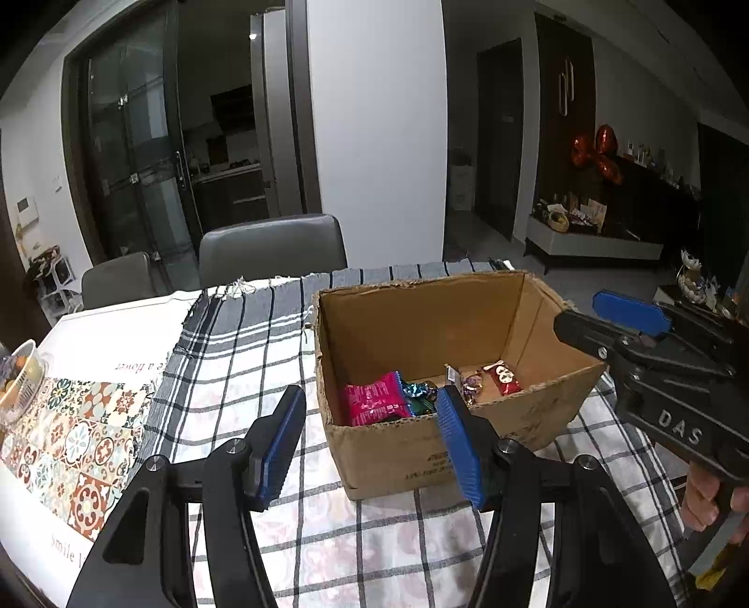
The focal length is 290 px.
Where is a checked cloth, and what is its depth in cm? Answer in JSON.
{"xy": [409, 547], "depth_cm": 19.9}
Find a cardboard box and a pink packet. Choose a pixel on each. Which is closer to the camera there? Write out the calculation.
Cardboard box: at (466, 322), depth ≈ 31.0 cm
Pink packet: at (380, 400), depth ≈ 28.1 cm
Comparison: 28.1 < 31.0
Closer to the camera: pink packet
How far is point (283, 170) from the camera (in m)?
1.26
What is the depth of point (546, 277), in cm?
194.3
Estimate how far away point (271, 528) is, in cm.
21.4
